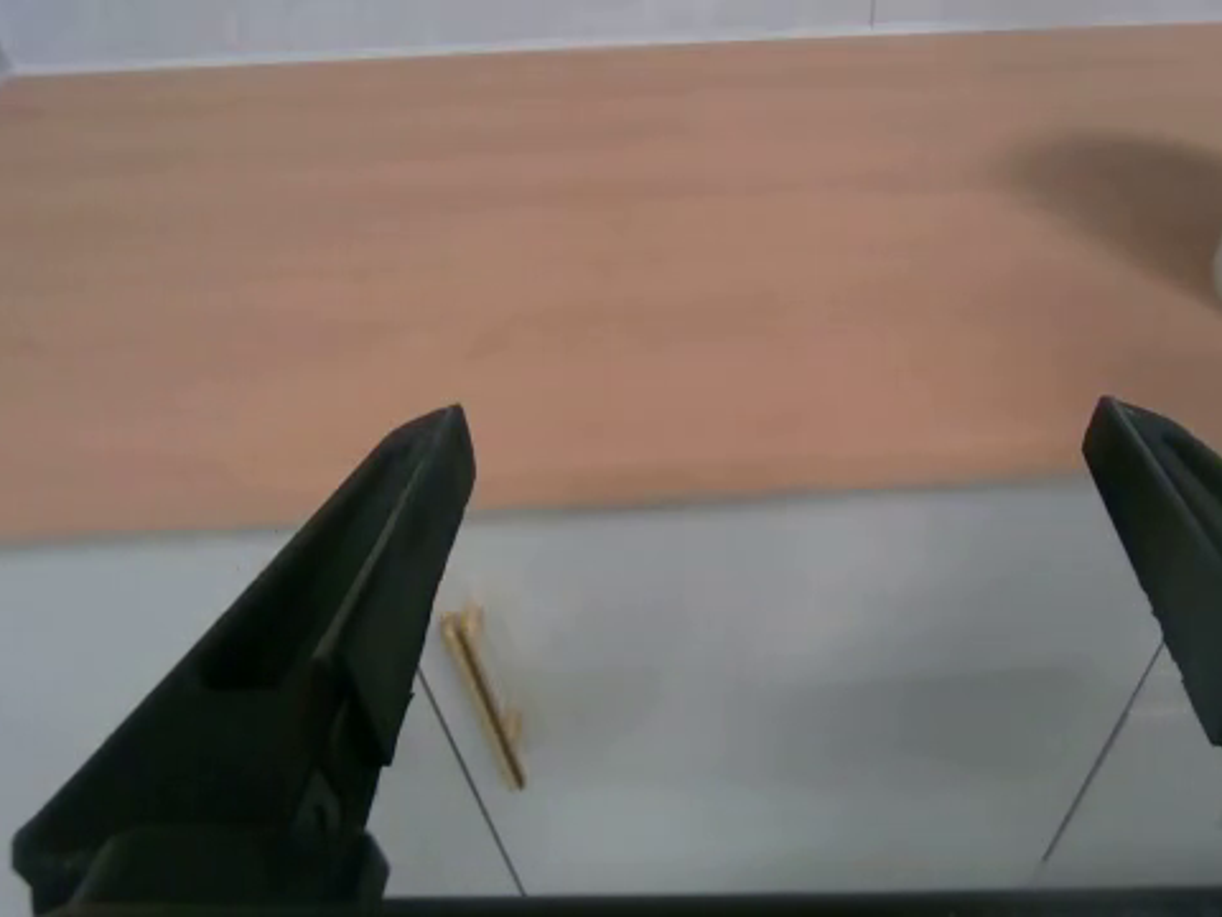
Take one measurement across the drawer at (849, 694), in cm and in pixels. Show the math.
True size: about 39.6 cm
Endpoints: (449, 722), (1138, 674)
Size in the image = sqrt((1138 - 449)^2 + (722 - 674)^2) = 691 px
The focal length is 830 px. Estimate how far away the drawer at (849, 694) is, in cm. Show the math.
Distance from the camera = focal length * true size / size in the image = 830 * 39.6 / 691 = 47.6 cm
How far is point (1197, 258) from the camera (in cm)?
45.1
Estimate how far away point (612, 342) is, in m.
0.39
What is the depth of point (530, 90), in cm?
66.8
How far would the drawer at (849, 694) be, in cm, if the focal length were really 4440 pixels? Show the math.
Distance from the camera = focal length * true size / size in the image = 4440 * 39.6 / 691 = 254.4 cm
